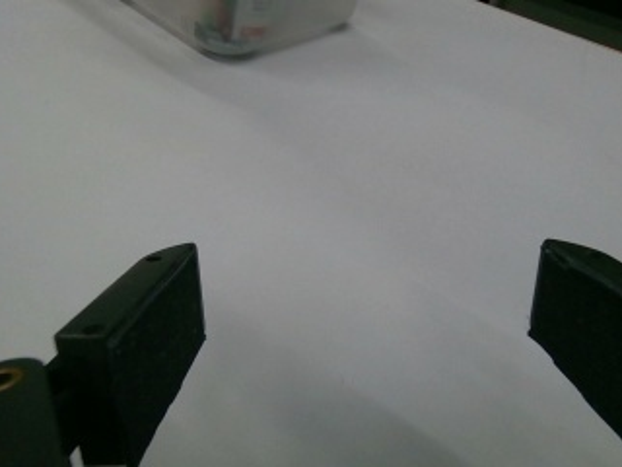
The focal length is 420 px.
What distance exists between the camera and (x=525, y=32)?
0.358 meters

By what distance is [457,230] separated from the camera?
7.21 inches

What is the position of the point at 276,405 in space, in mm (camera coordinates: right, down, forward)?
(-10, 51, 125)

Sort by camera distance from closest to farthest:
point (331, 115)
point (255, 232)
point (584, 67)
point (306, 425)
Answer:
point (306, 425)
point (255, 232)
point (331, 115)
point (584, 67)

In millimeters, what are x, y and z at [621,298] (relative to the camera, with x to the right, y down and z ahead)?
(53, 11, 70)

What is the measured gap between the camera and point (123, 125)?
8.10 inches

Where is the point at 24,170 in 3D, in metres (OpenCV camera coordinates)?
(-0.117, -0.026, 0.178)

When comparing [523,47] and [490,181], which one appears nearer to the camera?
[490,181]

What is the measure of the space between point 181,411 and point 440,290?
0.324 feet

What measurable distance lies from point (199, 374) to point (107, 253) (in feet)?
0.193

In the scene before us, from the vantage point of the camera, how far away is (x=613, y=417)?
7.2 centimetres

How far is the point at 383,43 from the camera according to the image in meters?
0.303

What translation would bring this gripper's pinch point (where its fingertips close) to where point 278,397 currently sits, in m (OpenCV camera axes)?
(-0.024, 0.043, 0.015)

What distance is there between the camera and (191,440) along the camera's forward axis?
11.6 centimetres

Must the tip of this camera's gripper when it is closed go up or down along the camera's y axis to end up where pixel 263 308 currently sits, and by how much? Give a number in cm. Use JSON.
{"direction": "down", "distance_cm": 1.9}

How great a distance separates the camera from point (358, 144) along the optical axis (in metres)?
0.217

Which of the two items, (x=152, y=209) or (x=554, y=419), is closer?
(x=554, y=419)

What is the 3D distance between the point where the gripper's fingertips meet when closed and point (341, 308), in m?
0.043

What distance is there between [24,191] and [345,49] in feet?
0.691

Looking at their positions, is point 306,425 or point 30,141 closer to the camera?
point 306,425

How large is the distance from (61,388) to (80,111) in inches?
7.16

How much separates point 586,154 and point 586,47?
17.9cm

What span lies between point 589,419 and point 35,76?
0.287 metres

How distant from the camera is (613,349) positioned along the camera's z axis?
0.072m

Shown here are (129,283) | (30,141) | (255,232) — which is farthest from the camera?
(30,141)

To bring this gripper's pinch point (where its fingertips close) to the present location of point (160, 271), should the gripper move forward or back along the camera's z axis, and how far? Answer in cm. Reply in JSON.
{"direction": "back", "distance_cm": 2.9}

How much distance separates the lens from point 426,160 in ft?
0.707
